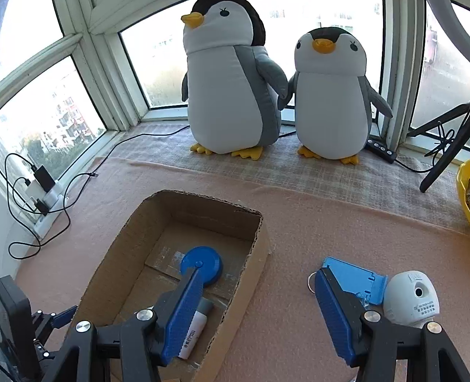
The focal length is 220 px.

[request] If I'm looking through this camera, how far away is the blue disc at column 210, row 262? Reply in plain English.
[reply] Looks like 23.9 centimetres.
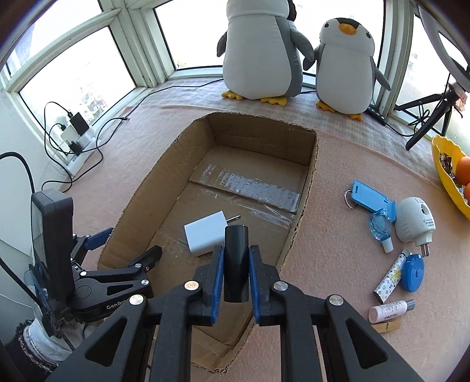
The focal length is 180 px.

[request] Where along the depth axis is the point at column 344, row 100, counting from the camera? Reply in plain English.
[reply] I'd say 25.9 centimetres.
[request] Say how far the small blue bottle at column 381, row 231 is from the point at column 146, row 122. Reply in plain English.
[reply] That's roughly 50.5 centimetres.
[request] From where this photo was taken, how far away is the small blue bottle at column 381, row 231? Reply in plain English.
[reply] 16.4 centimetres from the camera.
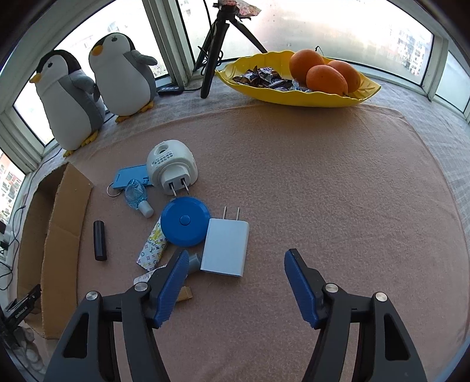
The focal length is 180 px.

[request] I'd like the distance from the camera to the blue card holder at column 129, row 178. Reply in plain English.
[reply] I'd estimate 21.6 centimetres.
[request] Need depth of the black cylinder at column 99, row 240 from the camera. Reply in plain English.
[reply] About 17.1 centimetres.
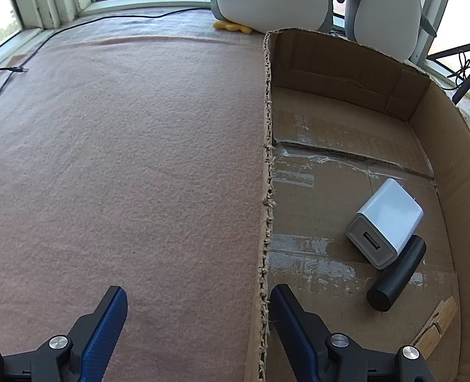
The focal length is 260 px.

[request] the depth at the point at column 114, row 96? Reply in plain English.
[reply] The camera is 20.9 centimetres from the point at column 114, row 96.
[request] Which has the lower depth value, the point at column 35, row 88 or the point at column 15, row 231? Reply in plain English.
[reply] The point at column 15, row 231 is nearer the lens.
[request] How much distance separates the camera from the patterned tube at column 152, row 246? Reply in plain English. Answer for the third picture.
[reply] Roughly 16.3 centimetres.
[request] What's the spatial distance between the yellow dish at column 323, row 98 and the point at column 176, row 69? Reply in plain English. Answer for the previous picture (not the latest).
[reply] Roughly 30.9 centimetres.
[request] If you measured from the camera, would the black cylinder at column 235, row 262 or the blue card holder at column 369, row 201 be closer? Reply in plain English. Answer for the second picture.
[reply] Pretty sure it's the black cylinder.
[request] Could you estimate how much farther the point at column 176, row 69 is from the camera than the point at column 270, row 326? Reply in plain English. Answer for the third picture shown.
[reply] By about 17.4 centimetres.
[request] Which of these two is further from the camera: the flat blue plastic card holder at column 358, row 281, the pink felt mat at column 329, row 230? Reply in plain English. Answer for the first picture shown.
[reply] The pink felt mat lies farther out.
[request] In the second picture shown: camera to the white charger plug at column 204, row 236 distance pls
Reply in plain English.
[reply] Close to 18.2 centimetres.
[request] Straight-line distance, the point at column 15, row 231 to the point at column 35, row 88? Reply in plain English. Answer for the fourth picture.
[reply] About 19.7 centimetres apart.
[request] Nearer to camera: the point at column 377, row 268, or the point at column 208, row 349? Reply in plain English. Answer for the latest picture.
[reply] The point at column 208, row 349 is the nearer one.
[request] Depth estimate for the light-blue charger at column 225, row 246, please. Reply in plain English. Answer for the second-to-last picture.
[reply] The depth is 14.4 centimetres.
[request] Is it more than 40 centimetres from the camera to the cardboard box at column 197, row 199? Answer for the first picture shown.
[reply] no
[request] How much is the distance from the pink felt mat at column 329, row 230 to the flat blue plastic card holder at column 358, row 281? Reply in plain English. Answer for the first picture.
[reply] Roughly 7.7 centimetres.
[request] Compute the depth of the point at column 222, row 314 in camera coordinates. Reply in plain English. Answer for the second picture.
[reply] Roughly 15.9 centimetres.
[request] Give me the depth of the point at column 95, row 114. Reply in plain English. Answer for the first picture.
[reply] 58.6 centimetres.
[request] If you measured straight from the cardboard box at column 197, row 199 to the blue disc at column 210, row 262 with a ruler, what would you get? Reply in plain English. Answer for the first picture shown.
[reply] roughly 7.4 centimetres
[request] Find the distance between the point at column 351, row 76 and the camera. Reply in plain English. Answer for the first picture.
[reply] Looks like 23.9 centimetres.
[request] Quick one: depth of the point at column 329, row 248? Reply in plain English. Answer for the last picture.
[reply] Around 13.9 centimetres.
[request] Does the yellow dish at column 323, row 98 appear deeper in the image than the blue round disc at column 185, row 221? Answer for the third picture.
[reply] yes
